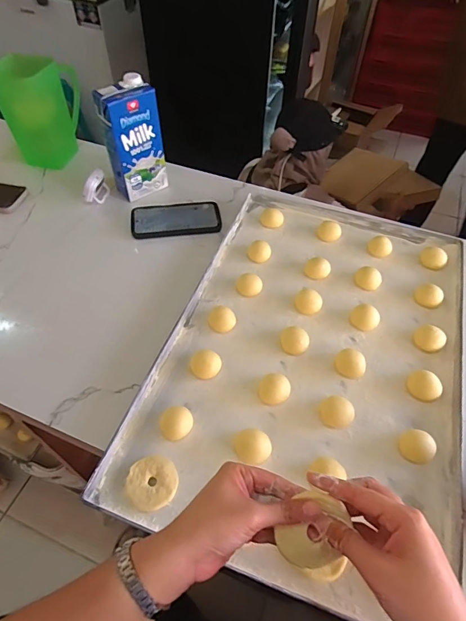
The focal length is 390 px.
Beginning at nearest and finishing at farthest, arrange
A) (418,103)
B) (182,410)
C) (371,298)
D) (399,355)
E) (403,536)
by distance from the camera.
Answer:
(403,536) → (182,410) → (399,355) → (371,298) → (418,103)

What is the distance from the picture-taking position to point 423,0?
1992 millimetres

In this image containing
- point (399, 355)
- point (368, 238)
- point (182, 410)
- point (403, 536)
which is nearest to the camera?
point (403, 536)

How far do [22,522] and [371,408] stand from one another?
3.843 feet

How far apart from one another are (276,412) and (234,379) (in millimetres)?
73

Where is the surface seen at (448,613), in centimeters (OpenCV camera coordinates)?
(14.1, 19.9, 25.7)

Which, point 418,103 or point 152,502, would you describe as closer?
point 152,502

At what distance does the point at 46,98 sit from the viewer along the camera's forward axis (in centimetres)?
74.6

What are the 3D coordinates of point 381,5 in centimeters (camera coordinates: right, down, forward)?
(76.8, -157.3, 202.3)

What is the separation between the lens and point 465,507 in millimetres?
454

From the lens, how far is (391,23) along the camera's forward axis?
209.0cm

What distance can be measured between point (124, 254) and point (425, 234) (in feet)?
1.814

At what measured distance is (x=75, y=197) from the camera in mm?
788

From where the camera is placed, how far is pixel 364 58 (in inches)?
89.05

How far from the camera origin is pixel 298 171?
118.1cm

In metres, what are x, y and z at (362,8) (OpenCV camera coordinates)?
(0.699, -1.631, 2.113)

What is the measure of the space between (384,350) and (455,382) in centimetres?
10.2

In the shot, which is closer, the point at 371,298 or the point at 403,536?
the point at 403,536

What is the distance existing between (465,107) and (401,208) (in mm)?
366

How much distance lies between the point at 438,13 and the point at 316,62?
2.597 ft

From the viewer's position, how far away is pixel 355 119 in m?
2.048

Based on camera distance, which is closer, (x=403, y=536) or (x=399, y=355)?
(x=403, y=536)

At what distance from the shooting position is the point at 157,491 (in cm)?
45.8
